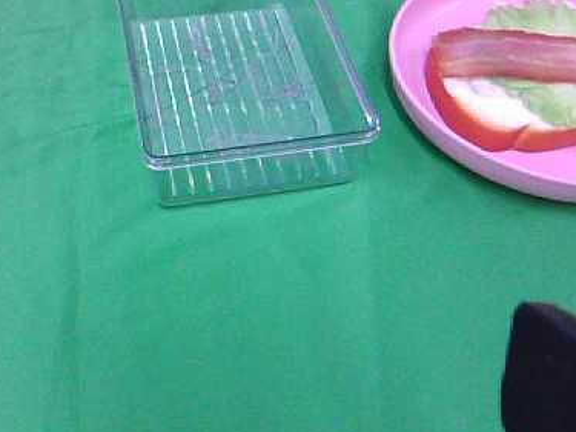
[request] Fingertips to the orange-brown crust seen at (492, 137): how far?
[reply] Roughly 38.6 centimetres.
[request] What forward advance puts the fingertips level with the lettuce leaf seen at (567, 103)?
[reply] Roughly 34.1 centimetres.
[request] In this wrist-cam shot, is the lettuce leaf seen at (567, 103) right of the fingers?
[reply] Yep.
